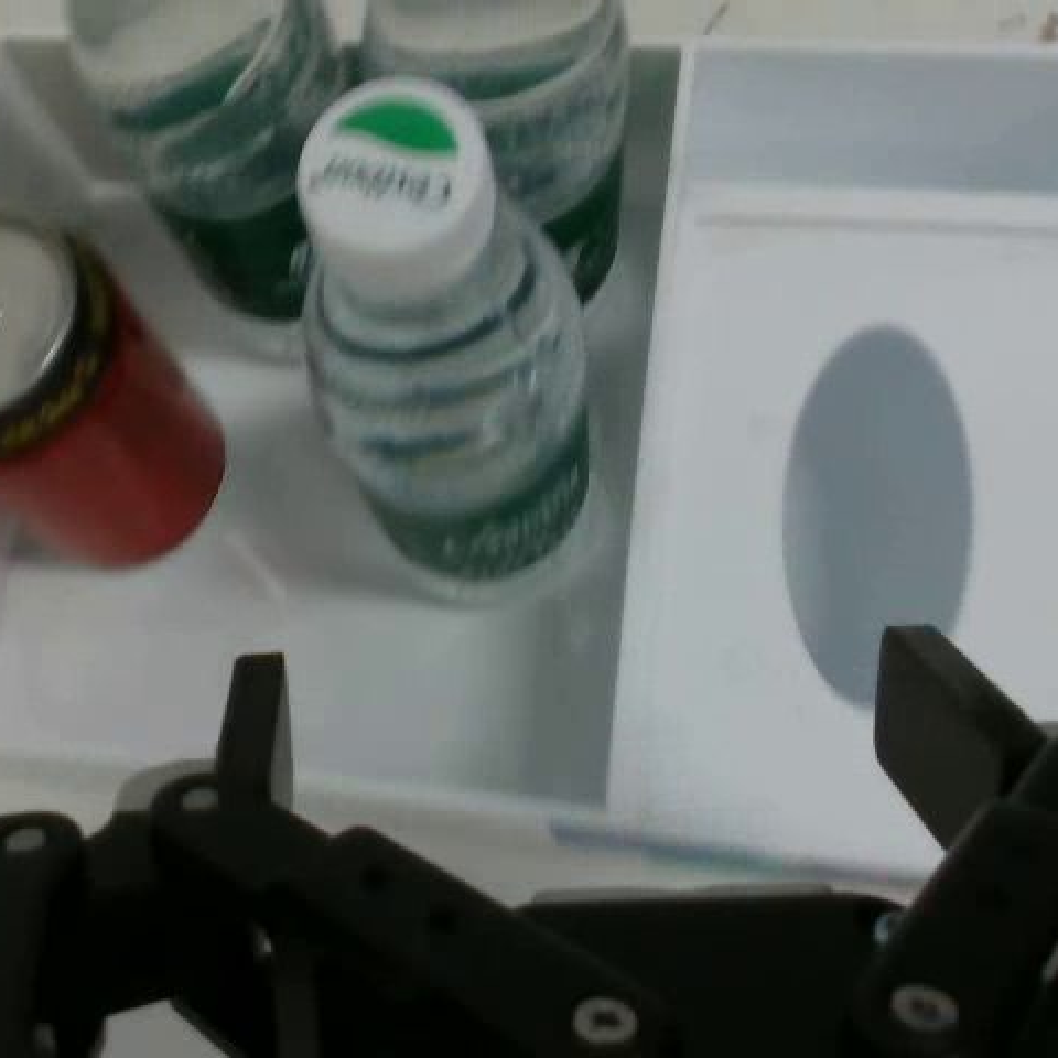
Tell which is farther away: the can @ (x=18, y=375) or the bottle @ (x=444, y=340).
the can
What gripper opening do I need for the green-and-white cap @ (x=395, y=181)?
around 3.1 cm
In three-dimensional space, how far apart are the bottle @ (x=444, y=340) and the can @ (x=18, y=375)?
around 10.9 cm
